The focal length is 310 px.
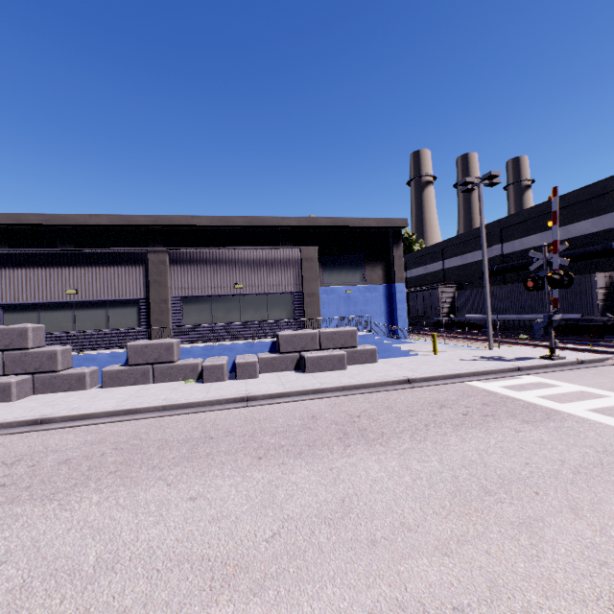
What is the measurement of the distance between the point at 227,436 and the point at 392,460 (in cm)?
399

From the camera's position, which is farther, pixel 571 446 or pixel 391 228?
pixel 391 228

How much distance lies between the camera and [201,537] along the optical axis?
161 inches

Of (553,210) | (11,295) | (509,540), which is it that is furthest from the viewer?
(11,295)

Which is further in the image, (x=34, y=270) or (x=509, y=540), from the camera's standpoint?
(x=34, y=270)

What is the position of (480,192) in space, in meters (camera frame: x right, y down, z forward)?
(10.08, -6.68, 17.88)

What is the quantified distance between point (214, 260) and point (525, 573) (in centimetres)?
1612

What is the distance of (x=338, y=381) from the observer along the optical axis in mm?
11781

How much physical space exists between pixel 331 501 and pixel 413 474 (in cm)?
163

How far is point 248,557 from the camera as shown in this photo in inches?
146

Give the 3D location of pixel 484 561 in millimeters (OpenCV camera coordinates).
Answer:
(2001, 2880, 3471)

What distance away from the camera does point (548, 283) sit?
1366cm

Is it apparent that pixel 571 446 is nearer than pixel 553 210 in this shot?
Yes

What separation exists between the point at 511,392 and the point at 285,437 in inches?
300

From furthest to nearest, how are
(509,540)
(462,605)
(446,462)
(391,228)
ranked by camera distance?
(391,228) > (446,462) > (509,540) > (462,605)

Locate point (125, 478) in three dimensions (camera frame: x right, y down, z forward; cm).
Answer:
(-344, 324, 580)

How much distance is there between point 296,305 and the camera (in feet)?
57.3

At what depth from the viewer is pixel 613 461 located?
213 inches

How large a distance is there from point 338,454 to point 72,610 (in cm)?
438

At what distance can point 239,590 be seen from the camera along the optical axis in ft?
10.8

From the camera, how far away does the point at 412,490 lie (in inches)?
193

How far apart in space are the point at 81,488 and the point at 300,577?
14.8 feet

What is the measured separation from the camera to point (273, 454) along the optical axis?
21.2 ft
